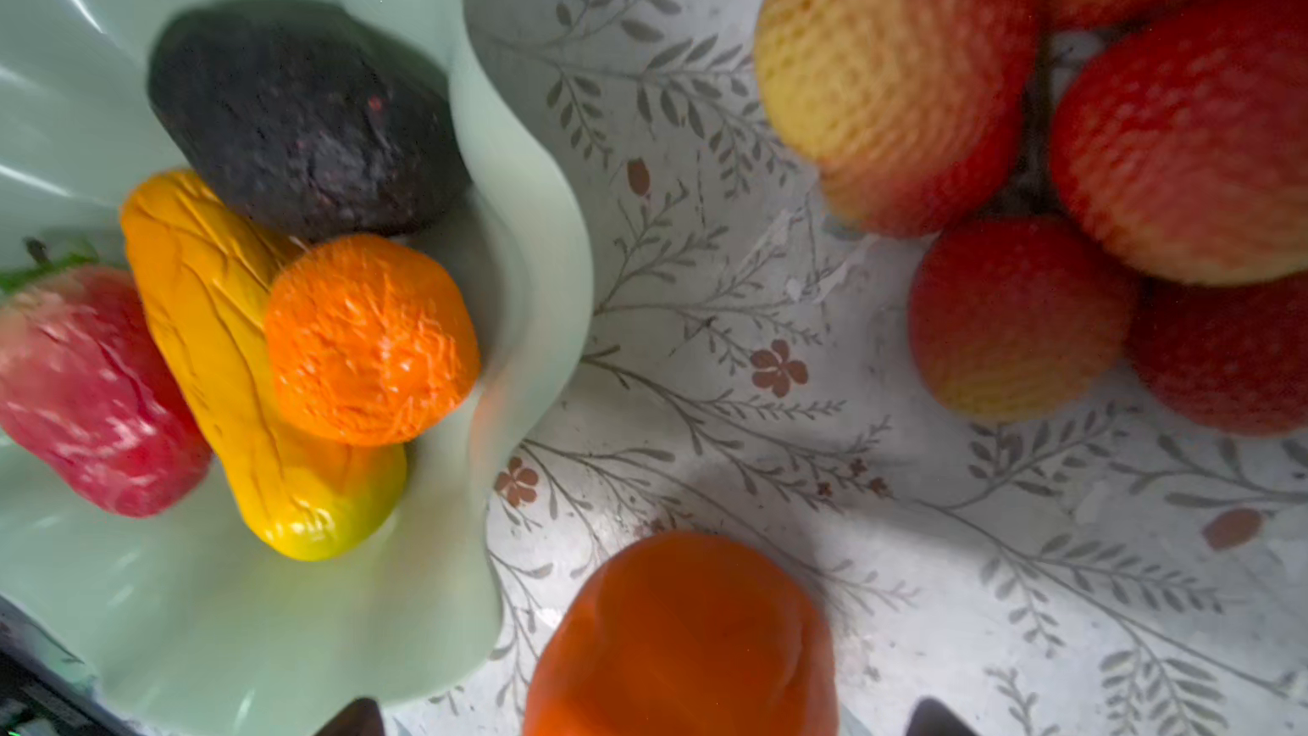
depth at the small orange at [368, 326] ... 13.6 centimetres.
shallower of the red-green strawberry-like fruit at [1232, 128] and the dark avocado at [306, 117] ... The red-green strawberry-like fruit.
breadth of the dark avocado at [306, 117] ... 5.3 centimetres.
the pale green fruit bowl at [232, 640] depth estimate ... 17.1 centimetres.
